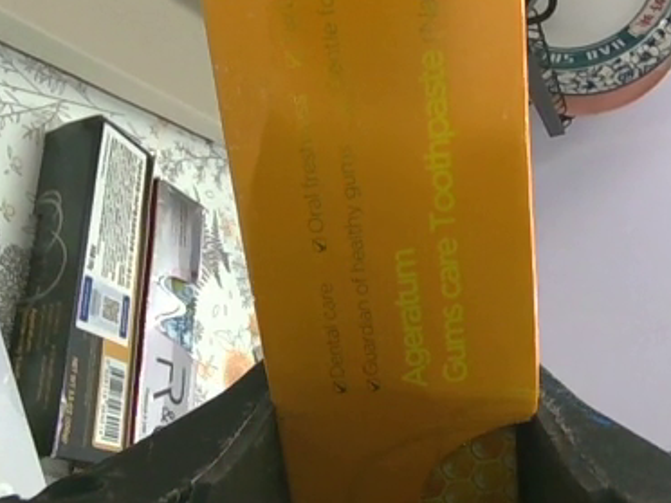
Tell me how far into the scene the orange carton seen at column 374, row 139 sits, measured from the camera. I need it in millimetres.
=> The distance between the lens and the orange carton seen at column 374, row 139 is 94mm.
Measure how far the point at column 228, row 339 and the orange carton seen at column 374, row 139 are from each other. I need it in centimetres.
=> The 3D distance between the point at column 228, row 339 and the orange carton seen at column 374, row 139 comes to 46.2cm.
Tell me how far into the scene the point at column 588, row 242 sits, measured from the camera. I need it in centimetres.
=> Relative to the camera, the point at column 588, row 242 sits at a depth of 82.7cm.
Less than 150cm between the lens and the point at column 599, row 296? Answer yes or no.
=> Yes
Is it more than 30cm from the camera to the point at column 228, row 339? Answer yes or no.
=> Yes
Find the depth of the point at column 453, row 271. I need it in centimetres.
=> The distance from the camera to the point at column 453, row 271 is 9.8cm.
